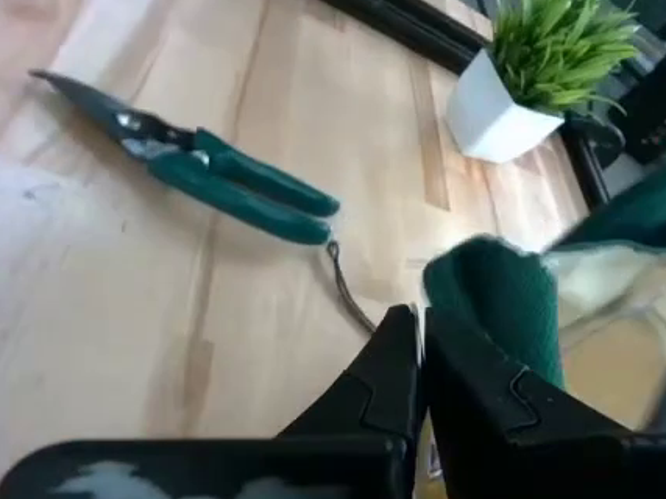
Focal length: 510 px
At its longest, the green-handled pruner at column 194, row 162 measures roughly 149 millimeters.
In camera coordinates, the small potted plant at column 559, row 47 has a depth of 356 millimeters.
